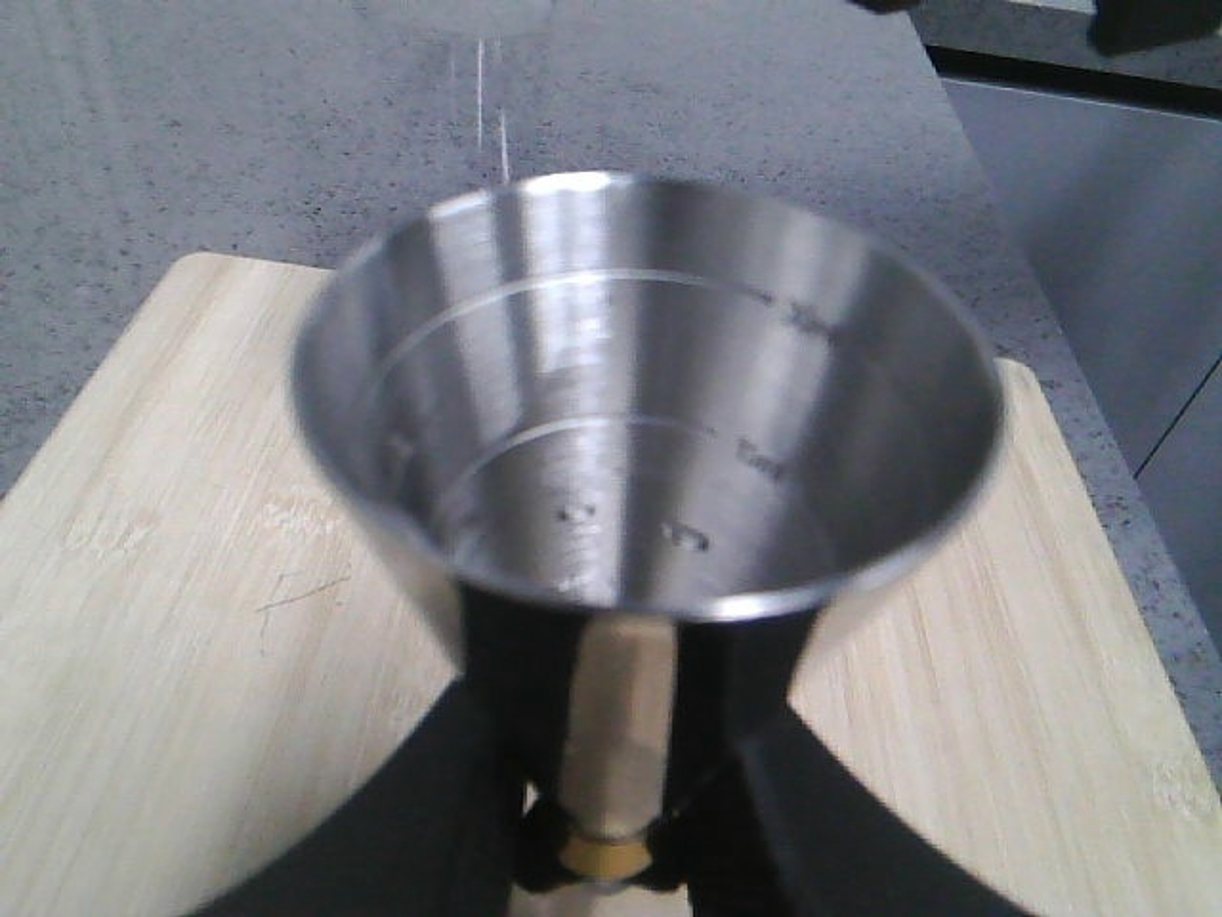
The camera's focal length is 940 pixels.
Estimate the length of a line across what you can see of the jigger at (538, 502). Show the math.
True size: about 3.9 cm
Endpoints: (298, 414), (830, 609)
Size in pixels = sqrt((830 - 298)^2 + (609 - 414)^2) = 567 px
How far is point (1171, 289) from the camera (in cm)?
84.0
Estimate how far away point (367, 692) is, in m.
0.200
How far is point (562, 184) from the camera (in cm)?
8.6
